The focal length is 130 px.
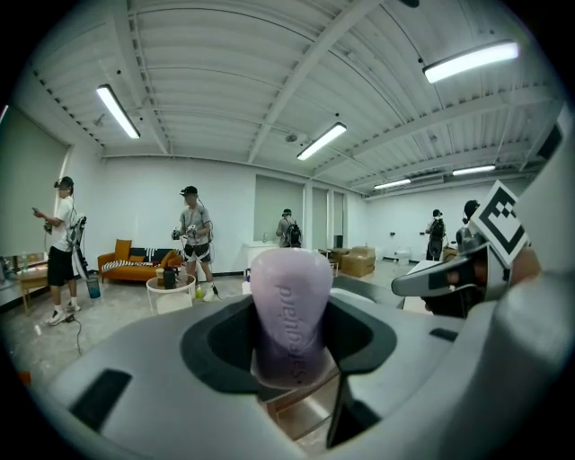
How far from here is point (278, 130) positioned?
207.0 cm

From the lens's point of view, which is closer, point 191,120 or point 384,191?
point 191,120

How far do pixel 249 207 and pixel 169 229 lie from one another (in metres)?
1.793

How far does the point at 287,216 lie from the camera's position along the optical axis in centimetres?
280.8

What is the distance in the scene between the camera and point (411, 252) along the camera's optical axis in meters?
3.539

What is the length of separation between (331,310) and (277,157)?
339.4cm

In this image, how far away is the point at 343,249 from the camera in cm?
376.8

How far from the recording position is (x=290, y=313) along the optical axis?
69 millimetres

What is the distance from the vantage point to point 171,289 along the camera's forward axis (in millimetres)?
1074

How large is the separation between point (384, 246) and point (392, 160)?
314.9cm

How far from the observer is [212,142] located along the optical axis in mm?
2237

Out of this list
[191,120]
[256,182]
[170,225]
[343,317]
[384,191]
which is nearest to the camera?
[343,317]

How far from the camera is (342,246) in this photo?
460.1 centimetres

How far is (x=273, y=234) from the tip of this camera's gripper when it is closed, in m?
3.275

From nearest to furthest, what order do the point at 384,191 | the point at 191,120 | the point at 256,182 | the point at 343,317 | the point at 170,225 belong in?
the point at 343,317
the point at 191,120
the point at 170,225
the point at 256,182
the point at 384,191

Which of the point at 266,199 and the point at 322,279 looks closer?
the point at 322,279

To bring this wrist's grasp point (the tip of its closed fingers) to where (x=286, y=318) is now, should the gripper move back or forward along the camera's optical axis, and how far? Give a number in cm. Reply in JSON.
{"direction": "back", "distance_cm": 4.0}

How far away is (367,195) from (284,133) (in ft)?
13.918

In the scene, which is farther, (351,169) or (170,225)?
(351,169)

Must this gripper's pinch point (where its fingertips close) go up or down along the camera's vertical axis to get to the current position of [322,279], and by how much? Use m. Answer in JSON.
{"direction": "up", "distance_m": 0.023}

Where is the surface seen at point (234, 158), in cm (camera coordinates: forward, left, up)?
(274.3, 119.2, 156.8)

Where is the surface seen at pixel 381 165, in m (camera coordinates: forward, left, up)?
(2.906, -2.421, 1.611)

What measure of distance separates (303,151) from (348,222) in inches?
123.37

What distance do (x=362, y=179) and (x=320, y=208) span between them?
5.512ft

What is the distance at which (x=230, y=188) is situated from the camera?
2849 millimetres

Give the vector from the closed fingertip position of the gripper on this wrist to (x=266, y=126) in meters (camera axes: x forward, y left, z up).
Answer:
(1.647, 0.333, 1.602)

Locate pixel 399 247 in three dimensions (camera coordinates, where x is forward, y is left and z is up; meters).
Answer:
(3.911, -3.898, -0.689)
